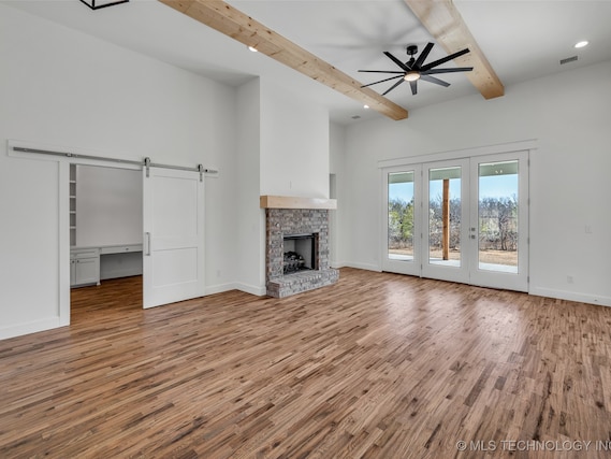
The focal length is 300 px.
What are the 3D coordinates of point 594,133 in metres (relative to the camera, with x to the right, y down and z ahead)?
(4.45, -1.47, 4.63)

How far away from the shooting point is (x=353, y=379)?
2.53 m

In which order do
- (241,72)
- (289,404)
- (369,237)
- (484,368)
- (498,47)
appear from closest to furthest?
1. (289,404)
2. (484,368)
3. (498,47)
4. (241,72)
5. (369,237)

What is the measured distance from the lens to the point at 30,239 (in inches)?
142

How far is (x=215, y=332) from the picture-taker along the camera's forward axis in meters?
3.60

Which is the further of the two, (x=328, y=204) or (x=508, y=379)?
(x=328, y=204)

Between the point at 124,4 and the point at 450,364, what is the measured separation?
502 cm

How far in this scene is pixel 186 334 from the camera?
11.6 ft

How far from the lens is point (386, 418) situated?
6.70 feet

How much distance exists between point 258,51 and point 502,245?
17.2 ft

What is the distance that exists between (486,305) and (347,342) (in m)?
2.68

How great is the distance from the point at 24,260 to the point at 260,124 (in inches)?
145

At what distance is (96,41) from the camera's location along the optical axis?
405cm

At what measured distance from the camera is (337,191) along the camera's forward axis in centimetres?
795

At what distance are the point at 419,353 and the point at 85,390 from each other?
293 cm

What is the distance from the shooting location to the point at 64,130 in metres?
3.85

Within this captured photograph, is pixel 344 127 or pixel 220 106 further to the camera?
pixel 344 127

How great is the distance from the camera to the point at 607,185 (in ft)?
14.9

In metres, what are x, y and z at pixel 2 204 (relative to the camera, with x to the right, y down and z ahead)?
(-3.36, -0.27, 3.42)

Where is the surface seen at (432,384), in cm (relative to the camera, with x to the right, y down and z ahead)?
(103, 125, 246)

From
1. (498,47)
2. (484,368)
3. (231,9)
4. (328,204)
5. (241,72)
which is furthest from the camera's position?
(328,204)

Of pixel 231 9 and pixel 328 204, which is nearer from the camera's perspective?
pixel 231 9

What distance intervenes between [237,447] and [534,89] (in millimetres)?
6569
